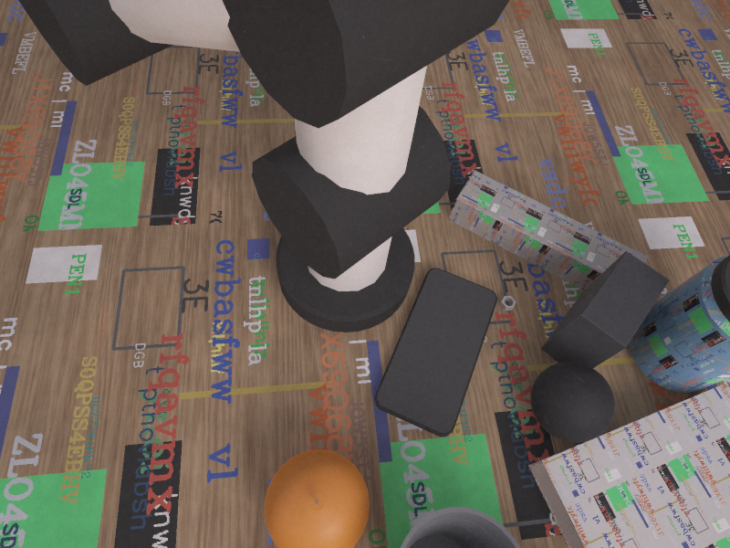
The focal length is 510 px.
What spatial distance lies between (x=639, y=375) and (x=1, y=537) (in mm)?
558

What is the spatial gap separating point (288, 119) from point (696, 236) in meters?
0.48

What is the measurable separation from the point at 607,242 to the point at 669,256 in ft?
0.33

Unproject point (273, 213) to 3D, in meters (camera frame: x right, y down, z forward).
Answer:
(-0.071, -0.047, 0.392)

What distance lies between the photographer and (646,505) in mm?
401

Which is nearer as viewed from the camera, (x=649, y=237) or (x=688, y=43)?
(x=649, y=237)

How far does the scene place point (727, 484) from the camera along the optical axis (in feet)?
1.35

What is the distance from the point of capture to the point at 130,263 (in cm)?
50.1

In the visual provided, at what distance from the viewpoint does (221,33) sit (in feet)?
0.89

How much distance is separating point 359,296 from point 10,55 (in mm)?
538

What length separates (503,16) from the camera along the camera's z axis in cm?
71.8

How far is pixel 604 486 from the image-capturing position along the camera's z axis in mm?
406

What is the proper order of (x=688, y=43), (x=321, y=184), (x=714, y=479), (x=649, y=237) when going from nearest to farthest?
(x=321, y=184), (x=714, y=479), (x=649, y=237), (x=688, y=43)

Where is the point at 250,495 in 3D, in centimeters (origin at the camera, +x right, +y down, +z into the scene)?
(-9.3, 18.0, 41.3)

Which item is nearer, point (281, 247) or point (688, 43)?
point (281, 247)

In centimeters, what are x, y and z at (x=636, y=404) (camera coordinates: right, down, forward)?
(25.2, 12.1, 47.1)

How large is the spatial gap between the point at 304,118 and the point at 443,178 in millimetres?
148

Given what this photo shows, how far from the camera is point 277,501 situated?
0.35m

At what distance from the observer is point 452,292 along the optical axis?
1.646ft

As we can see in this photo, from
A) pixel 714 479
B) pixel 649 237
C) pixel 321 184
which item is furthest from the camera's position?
pixel 649 237

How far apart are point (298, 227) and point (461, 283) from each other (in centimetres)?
20.6

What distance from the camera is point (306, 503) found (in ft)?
1.14

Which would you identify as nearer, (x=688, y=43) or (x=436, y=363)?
(x=436, y=363)
